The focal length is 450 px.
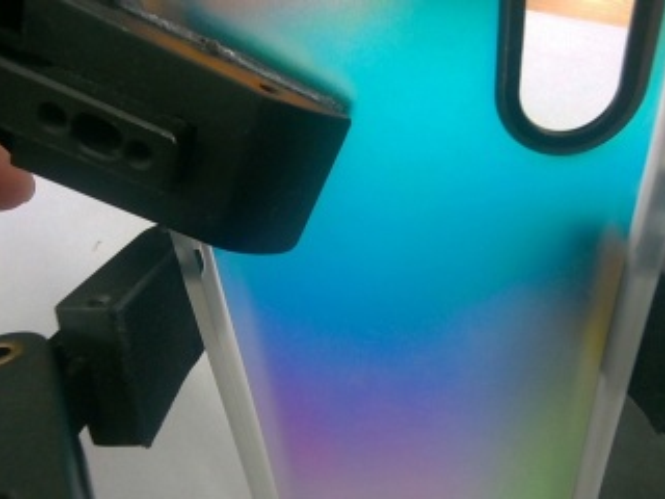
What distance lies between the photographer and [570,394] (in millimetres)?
78

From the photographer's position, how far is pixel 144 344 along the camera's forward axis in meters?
0.073

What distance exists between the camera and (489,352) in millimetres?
76

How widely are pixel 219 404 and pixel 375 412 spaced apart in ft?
0.480

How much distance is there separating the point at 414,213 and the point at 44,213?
0.347 meters

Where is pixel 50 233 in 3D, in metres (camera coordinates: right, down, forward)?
(-0.193, -0.011, 0.318)

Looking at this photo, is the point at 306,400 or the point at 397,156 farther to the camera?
the point at 306,400

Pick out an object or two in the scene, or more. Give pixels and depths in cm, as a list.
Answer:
- iridescent case [433,240]: 6.7 cm

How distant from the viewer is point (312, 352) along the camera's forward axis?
0.263 feet

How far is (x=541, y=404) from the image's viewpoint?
0.080 m

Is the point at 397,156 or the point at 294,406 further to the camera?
the point at 294,406

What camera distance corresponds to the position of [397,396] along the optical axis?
8.3 centimetres

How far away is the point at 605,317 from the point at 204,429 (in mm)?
183

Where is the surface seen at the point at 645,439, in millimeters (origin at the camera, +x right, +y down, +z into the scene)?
(111, 67, 153)

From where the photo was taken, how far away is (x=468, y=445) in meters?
0.087

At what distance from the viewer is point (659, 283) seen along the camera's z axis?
73 mm

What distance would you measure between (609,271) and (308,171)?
48 millimetres

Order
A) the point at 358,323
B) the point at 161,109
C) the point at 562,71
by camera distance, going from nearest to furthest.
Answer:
the point at 161,109, the point at 358,323, the point at 562,71
